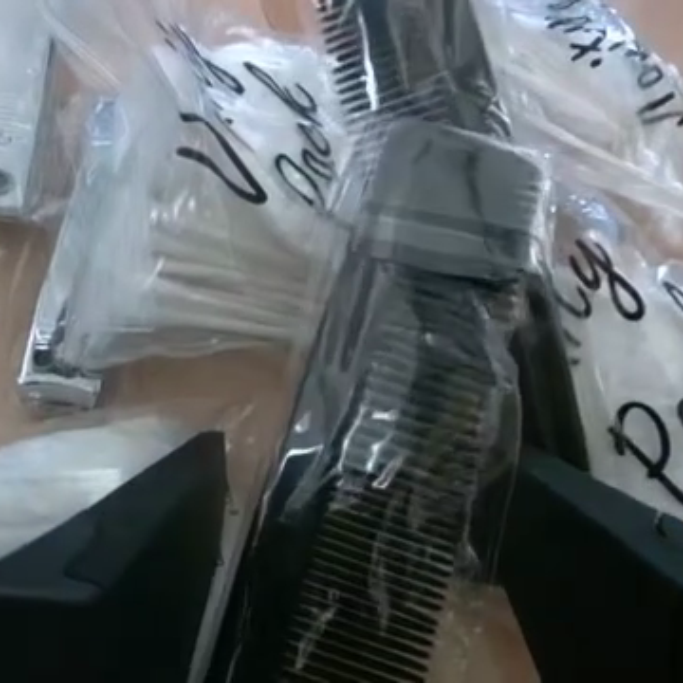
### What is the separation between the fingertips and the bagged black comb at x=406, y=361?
Something like 2.7 cm.

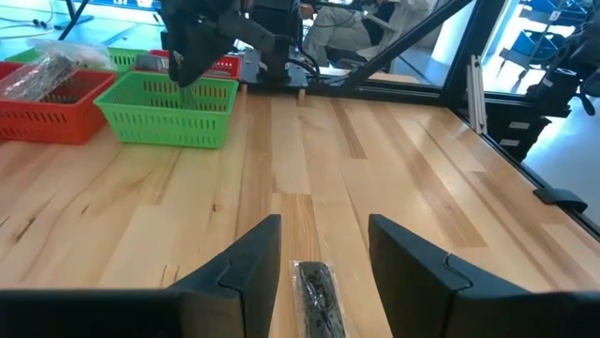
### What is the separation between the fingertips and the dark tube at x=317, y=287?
Something like 15.5 cm.

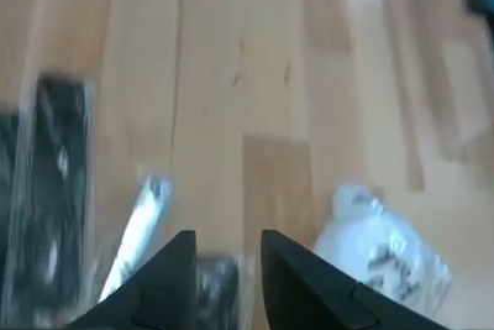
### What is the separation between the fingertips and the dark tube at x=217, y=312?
Something like 11.0 cm.

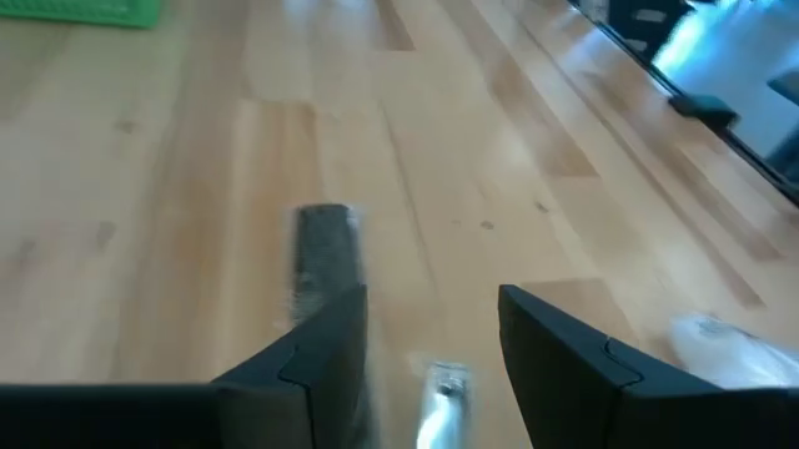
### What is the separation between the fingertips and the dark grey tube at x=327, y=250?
Something like 8.8 cm.

